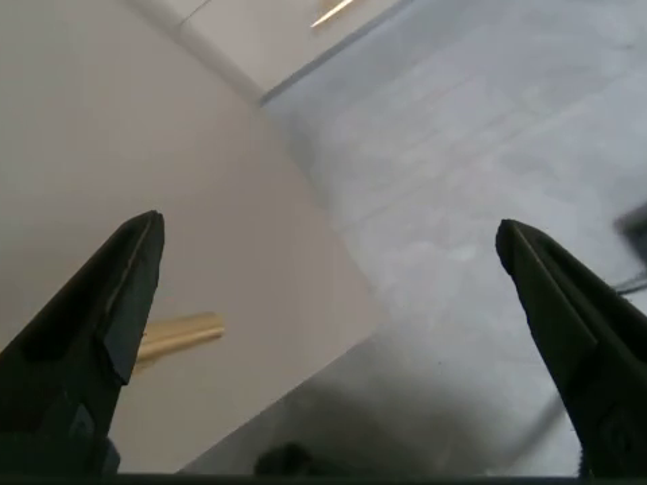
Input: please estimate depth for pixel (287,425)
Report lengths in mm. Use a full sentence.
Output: Along the camera's viewing axis, pixel (287,425) is 757 millimetres out.
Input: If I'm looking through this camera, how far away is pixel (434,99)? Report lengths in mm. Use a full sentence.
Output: The z-distance from the camera to pixel (434,99) is 722 millimetres.
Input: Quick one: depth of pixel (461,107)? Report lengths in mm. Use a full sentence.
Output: Measured from the camera, pixel (461,107) is 708 millimetres away.
